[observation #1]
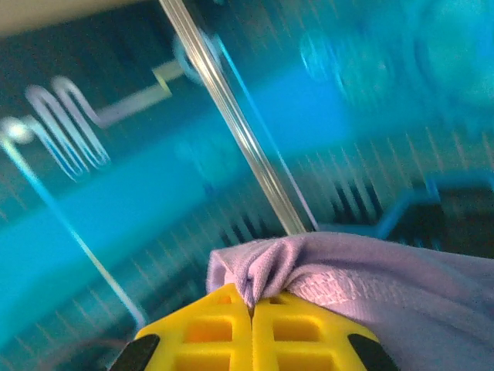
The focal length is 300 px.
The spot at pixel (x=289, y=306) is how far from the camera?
8 cm.
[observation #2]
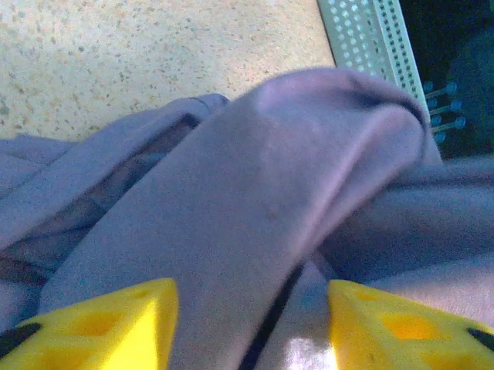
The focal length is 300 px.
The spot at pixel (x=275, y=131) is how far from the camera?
11 cm.
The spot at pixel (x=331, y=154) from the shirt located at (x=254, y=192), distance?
3 cm.
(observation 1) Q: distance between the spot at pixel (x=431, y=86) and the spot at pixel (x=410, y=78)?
3 cm.
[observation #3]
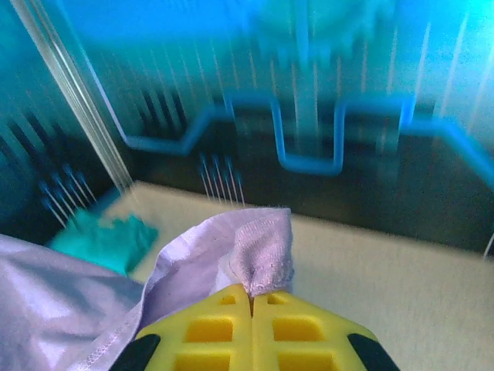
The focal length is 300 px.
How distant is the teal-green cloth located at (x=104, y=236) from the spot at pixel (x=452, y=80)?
72 cm.
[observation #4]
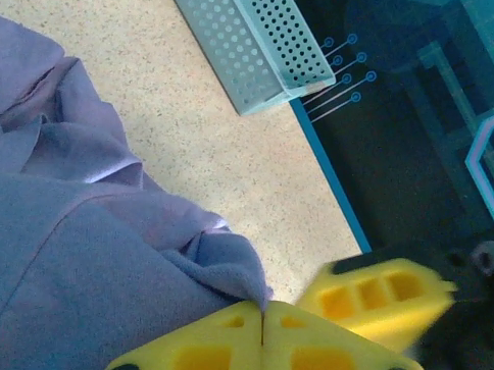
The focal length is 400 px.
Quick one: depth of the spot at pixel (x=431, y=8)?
60 cm.
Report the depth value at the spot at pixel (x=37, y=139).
27 cm.
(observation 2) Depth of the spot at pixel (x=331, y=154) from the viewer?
10 cm.
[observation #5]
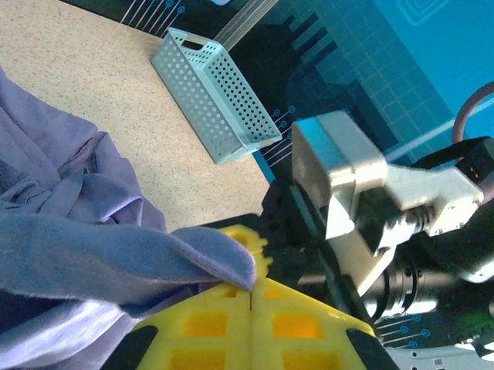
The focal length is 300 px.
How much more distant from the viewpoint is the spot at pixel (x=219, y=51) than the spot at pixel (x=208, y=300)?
68 cm.
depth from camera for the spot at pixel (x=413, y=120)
63 cm.
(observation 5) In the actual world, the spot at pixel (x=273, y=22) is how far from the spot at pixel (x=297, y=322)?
83 cm.
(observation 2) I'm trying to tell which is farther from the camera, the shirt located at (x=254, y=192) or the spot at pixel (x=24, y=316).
The spot at pixel (x=24, y=316).
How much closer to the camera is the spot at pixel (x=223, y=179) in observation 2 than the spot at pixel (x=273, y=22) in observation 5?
66 cm.
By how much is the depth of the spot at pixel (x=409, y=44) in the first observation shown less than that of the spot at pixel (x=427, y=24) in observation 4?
14 cm.
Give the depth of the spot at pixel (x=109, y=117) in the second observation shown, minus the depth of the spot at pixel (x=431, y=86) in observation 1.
-28 cm.
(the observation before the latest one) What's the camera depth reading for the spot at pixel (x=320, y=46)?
71 cm.
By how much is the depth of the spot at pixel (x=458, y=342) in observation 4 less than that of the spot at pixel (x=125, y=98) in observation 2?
6 cm.
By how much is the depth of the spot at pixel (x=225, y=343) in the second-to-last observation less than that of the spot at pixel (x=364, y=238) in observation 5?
5 cm.
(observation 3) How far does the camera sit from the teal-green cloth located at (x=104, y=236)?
70 cm.
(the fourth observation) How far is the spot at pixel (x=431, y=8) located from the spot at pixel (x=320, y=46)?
19 cm.
